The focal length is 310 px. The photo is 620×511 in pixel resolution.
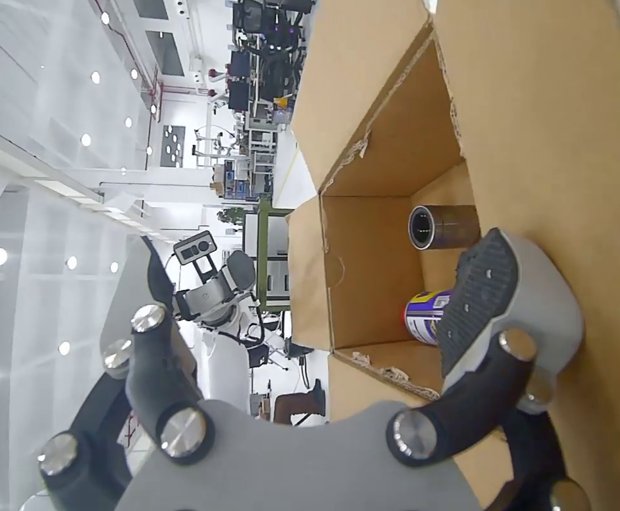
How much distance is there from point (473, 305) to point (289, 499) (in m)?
0.064

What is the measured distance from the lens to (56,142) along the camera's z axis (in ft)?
13.516

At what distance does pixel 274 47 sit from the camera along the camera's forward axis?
412.4 centimetres

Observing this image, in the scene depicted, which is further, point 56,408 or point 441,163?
point 56,408

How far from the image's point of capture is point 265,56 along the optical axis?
419.4 cm

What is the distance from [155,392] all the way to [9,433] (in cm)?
563.7

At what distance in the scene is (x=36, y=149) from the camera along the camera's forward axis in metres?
3.833

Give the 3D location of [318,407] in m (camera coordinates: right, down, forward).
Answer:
(0.064, 1.525, 3.189)

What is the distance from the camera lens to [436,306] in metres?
0.352

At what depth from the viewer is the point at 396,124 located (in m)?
0.267

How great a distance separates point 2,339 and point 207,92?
5.311 metres

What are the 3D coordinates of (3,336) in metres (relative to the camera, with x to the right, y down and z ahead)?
(-3.847, 1.040, 3.738)

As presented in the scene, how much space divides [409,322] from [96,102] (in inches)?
247.60

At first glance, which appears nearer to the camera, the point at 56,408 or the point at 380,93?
the point at 380,93

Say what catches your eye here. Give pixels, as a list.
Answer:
- cylinder (440, 226)

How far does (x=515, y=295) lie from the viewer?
2.90 inches

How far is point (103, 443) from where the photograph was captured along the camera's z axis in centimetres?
7.2
